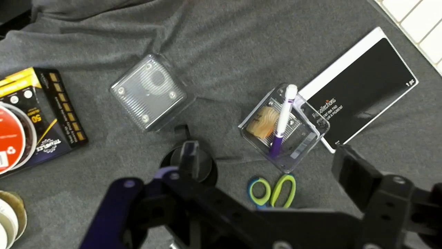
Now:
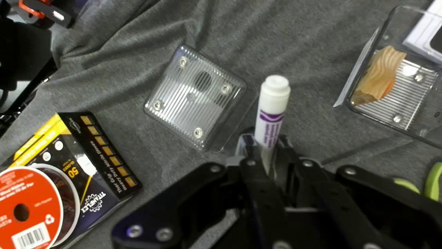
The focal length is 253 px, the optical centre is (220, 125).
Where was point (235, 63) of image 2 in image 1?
[186, 71]
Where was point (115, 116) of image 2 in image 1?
[79, 80]
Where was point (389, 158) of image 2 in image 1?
[262, 164]
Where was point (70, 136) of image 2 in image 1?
[40, 89]
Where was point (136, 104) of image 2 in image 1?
[100, 77]
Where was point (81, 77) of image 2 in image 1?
[56, 38]
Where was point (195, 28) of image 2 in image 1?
[164, 35]
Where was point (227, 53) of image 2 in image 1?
[182, 62]
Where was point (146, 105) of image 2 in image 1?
[112, 87]
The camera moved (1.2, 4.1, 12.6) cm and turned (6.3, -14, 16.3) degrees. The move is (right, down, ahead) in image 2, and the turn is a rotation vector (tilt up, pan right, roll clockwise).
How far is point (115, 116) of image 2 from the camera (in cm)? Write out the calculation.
Match in image 1: (79, 80)
Lens distortion: small
Corrected for the turn = (79, 80) rotated by (-6.3, 14, -16.3) degrees = (149, 140)
Shift in x = 149 − 115 = 34 px
Pixels from centre = 149 − 220 = -71 px
Depth = (focal length × move right − pixels from centre × move ahead) / shift = (253 × 1.2 − (-71) × 12.6) / 34 = (303.6 − (-894.6)) / 34 = 1198.2 / 34 = 35.2 cm
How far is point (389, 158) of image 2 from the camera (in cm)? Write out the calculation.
Match in image 1: (262, 164)
Lens distortion: small
Corrected for the turn = (262, 164) rotated by (-6.3, 14, -16.3) degrees = (345, 173)
Shift in x = 345 − 389 = -44 px
Pixels from centre = 345 − 220 = 125 px
Depth = (focal length × move right − pixels from centre × move ahead) / shift = (253 × 1.2 − 125 × 12.6) / (-44) = (303.6 − 1575) / (-44) = -1271.4 / (-44) = 28.9 cm
